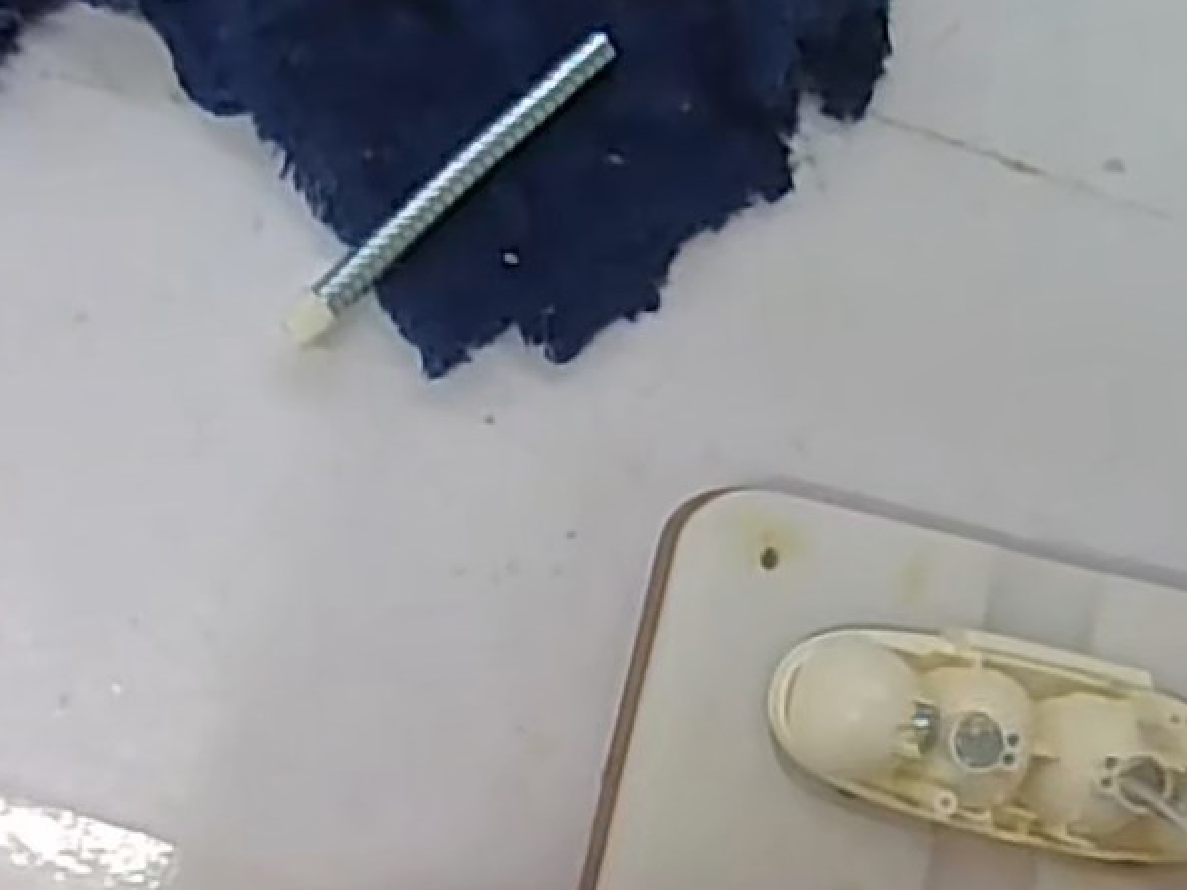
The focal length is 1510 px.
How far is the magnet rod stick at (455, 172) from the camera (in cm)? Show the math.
Edge pixels: (293, 336), (609, 36)
Actual size ≈ 6.0 cm
Size in the image = √((609 - 293)² + (336 - 36)²) = 436 px
Depth = focal length · actual size / size in the image = 1510 · 6.0 / 436 = 20.8 cm
